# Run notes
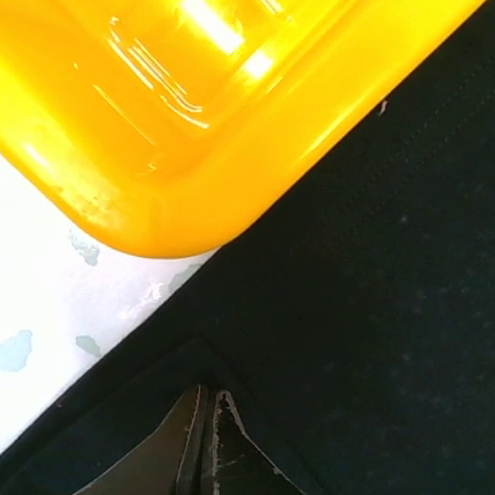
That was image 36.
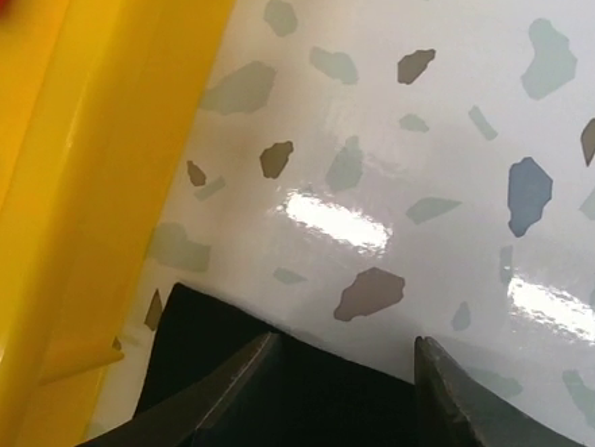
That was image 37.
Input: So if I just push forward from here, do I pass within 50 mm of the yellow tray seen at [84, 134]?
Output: Nope.
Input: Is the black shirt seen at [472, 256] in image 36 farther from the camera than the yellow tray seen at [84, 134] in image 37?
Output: Yep.
